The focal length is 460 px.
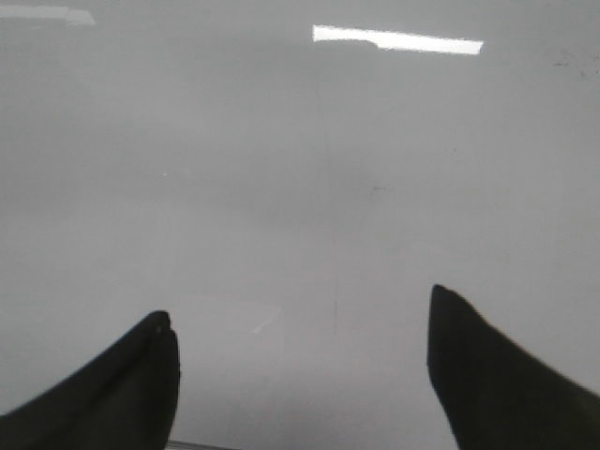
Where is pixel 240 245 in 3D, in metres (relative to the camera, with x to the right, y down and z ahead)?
(-0.042, 0.023, 0.339)

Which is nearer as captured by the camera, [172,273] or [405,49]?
[405,49]

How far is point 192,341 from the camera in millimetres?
370

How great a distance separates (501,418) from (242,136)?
0.258m

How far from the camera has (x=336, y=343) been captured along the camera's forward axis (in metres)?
0.357

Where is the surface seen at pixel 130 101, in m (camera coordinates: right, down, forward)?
(-0.112, -0.076, 0.313)

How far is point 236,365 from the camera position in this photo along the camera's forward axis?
0.373 metres

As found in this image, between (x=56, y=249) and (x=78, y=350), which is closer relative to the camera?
(x=56, y=249)

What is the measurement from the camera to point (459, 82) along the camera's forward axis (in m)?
0.286

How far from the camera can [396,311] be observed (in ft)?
1.125

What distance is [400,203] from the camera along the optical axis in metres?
0.316

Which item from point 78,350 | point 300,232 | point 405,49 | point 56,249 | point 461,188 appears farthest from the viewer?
point 78,350

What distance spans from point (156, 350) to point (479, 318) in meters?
0.071

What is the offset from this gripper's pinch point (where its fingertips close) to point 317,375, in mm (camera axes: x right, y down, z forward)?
(13, 96, 252)

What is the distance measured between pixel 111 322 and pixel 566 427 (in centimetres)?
36.4

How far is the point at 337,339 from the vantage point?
0.356 meters

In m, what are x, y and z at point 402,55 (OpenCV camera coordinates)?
(0.065, -0.097, 0.285)

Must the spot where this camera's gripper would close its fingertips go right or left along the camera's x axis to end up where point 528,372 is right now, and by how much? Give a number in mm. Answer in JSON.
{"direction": "right", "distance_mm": 37}

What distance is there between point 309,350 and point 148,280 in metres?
0.136

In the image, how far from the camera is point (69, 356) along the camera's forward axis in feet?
1.266

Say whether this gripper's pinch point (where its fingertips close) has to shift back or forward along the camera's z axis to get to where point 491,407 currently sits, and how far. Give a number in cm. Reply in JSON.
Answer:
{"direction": "back", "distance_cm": 3.2}

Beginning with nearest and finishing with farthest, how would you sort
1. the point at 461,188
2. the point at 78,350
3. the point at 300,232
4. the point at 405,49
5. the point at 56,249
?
the point at 405,49, the point at 461,188, the point at 300,232, the point at 56,249, the point at 78,350

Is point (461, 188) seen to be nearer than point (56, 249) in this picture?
Yes

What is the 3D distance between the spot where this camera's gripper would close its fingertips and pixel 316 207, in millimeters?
210

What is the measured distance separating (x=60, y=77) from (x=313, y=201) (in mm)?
190

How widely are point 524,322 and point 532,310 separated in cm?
1.1

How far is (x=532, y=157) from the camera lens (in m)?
0.296
